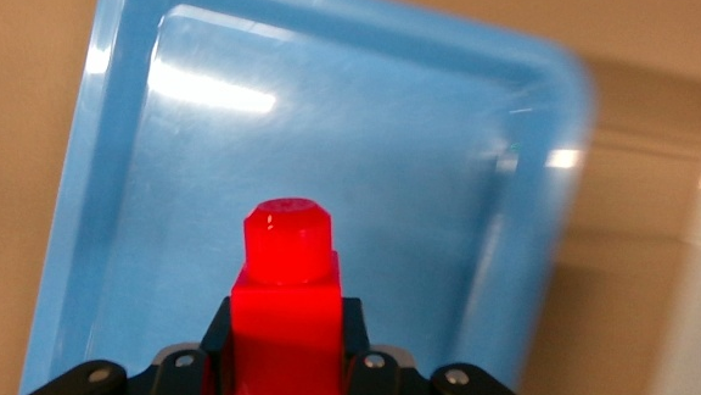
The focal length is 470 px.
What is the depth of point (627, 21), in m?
0.271
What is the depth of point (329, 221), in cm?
14.2
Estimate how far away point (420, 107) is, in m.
0.273
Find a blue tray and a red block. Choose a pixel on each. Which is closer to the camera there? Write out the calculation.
Blue tray: at (241, 85), depth ≈ 26.9 cm
Red block: at (285, 296), depth ≈ 13.1 cm
Comparison: 13.1 < 26.9
Answer: red block
